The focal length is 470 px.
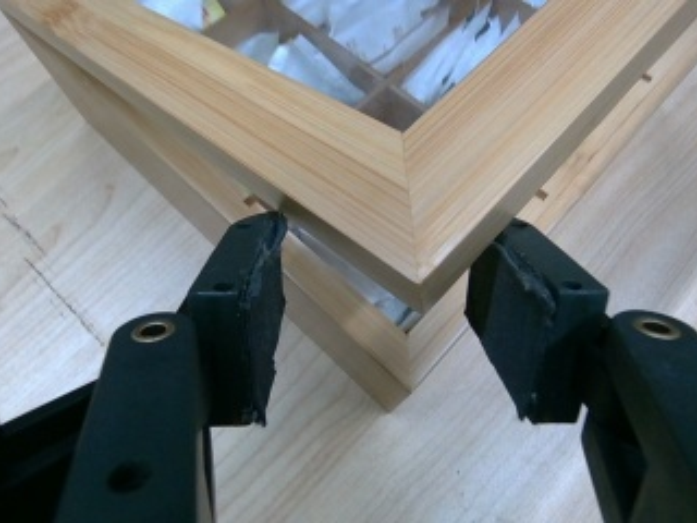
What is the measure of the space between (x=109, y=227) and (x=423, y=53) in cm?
17.0

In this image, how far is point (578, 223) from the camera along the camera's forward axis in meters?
0.24

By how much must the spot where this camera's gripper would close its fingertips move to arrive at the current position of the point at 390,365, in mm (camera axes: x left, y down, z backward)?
(-3, 28, -24)

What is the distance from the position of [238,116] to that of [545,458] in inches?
7.03

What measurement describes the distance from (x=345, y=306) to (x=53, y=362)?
0.495 feet

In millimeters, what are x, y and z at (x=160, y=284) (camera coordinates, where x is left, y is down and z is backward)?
(90, 11, -224)

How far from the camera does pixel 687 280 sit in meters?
0.22

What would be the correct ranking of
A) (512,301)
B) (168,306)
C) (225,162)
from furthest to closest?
1. (168,306)
2. (225,162)
3. (512,301)

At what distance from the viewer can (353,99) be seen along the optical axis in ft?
0.60

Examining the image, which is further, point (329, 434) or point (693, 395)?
point (329, 434)

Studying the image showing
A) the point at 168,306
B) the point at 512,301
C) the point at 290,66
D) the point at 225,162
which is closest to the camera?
the point at 512,301

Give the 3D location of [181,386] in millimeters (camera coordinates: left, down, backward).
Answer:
(22, 16, -62)

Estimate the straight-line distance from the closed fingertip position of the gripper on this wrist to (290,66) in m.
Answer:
0.11

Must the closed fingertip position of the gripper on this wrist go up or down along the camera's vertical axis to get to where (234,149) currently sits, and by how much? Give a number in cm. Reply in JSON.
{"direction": "up", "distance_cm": 2.7}

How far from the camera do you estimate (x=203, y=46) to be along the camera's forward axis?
0.13 meters

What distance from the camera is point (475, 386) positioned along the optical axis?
0.676 ft

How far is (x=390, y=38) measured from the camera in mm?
196

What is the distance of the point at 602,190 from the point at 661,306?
0.209 ft

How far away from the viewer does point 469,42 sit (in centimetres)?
18.2

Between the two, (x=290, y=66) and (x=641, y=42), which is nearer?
(x=641, y=42)

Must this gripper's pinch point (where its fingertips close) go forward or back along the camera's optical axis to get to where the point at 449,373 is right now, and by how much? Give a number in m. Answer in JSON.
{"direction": "forward", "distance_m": 0.097}

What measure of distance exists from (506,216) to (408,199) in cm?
2.0

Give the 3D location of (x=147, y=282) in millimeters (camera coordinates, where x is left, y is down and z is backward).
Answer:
(96, 10, -225)

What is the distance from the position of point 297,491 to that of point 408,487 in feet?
0.15

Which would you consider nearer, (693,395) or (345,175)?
(693,395)

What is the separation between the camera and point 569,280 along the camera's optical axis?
7.9cm

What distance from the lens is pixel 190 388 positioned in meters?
0.06
